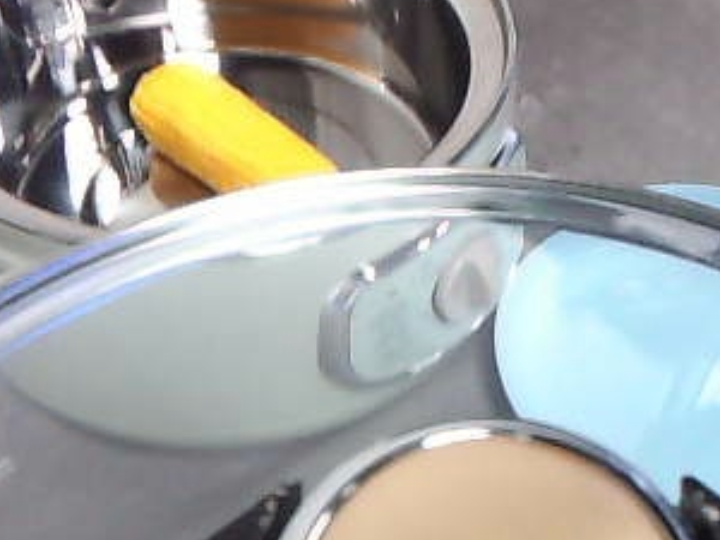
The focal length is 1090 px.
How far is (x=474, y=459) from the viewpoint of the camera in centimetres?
10.8

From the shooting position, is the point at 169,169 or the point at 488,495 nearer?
the point at 488,495

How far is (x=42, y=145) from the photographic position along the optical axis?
50.5cm

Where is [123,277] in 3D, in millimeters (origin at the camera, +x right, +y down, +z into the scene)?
(-39, 1, 187)

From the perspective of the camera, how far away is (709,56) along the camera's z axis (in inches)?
25.18

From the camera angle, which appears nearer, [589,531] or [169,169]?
[589,531]

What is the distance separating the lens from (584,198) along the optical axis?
194 millimetres

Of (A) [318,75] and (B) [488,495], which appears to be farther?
(A) [318,75]

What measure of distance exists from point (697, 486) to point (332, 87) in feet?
1.44

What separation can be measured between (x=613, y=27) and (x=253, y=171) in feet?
0.98

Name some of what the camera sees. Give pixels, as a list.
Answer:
- glass lid (186,370)

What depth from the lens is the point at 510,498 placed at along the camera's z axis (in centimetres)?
10.4

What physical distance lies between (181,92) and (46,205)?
77 mm

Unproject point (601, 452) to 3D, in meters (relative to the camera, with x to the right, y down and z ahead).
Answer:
(0.024, 0.018, 0.108)

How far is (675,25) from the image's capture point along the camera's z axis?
0.66 meters

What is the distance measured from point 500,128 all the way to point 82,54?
207mm

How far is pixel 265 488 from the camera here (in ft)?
0.73

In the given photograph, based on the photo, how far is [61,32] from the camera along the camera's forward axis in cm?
50.6
